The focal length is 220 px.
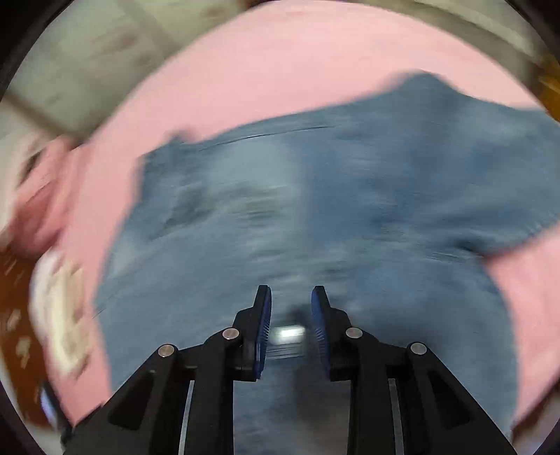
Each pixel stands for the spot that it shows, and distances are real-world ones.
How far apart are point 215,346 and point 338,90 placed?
212 millimetres

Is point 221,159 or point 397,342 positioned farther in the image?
point 221,159

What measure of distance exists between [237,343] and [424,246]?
11.5 cm

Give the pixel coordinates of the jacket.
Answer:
(350, 193)

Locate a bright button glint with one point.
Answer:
(288, 332)

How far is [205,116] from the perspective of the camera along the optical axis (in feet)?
0.669

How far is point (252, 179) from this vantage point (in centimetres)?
15.9

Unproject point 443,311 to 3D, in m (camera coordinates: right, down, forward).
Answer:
(0.094, 0.042, 0.094)

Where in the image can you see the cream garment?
(59, 315)

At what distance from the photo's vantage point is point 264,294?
10.0 cm

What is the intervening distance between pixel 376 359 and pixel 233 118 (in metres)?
0.221

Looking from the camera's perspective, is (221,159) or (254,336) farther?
(221,159)

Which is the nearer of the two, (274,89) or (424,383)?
(424,383)

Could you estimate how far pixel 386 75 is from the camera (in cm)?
15.1

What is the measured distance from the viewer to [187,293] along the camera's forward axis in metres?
0.148

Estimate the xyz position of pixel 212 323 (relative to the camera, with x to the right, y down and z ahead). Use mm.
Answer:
(-47, 56, 132)

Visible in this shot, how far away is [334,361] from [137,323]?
0.590ft

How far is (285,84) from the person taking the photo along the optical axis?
17.9 cm

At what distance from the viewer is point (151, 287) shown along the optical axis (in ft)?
0.530

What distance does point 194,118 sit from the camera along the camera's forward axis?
0.210 meters
